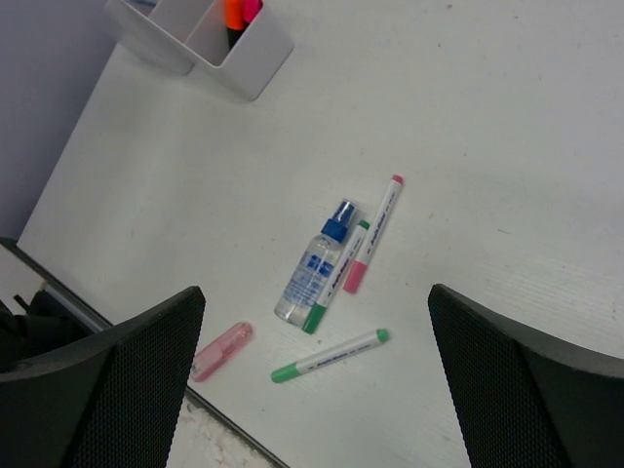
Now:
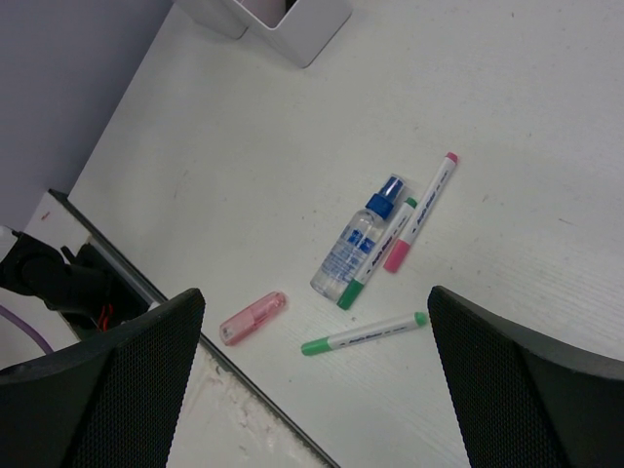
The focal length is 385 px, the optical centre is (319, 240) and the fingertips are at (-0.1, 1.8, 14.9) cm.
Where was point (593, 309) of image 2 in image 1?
[535, 310]
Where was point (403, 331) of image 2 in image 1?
[367, 349]
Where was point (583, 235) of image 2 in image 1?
[520, 243]
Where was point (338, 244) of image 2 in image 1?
[297, 270]
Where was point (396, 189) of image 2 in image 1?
[348, 213]
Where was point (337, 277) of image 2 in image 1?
[300, 303]
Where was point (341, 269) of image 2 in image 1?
[303, 295]
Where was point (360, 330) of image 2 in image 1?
[326, 352]
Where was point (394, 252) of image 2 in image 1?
[352, 273]
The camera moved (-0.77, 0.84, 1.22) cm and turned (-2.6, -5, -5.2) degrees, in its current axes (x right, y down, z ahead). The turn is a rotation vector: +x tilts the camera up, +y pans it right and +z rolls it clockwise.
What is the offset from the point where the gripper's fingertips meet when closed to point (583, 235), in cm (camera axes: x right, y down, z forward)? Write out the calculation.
In image 1: (520, 243)
Lens distortion: small, but the parallax is too slight for a reliable depth
Depth ≈ 28.9 cm
Right of the camera ≈ 20.1 cm
Down from the camera ≈ -0.3 cm
Offset = (right, down, depth) - fingertips = (20.1, -0.3, 28.9) - (-0.1, 1.8, 14.9) = (20.2, -2.1, 14.0) cm
Would closing now pinch that exact spot? no
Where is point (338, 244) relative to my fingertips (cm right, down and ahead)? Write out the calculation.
In image 1: (297, 270)
Lens distortion: small
With the camera's turn undone = (297, 270) rotated by (2.6, 5, 5.2) degrees = (329, 252)
Disparity in x = 329 - 338 = -9 px, too small to triangulate
Depth ≈ 36.6 cm
Right of the camera = (x - centre x) * depth / focal length = (338 - 319) * 36.6 / 385 = 1.8 cm
Down from the camera = (y - centre y) * depth / focal length = (244 - 240) * 36.6 / 385 = 0.4 cm
Offset = (right, down, depth) - fingertips = (1.8, 0.4, 36.6) - (-0.1, 1.8, 14.9) = (1.9, -1.4, 21.7) cm
Would closing now pinch that exact spot? no
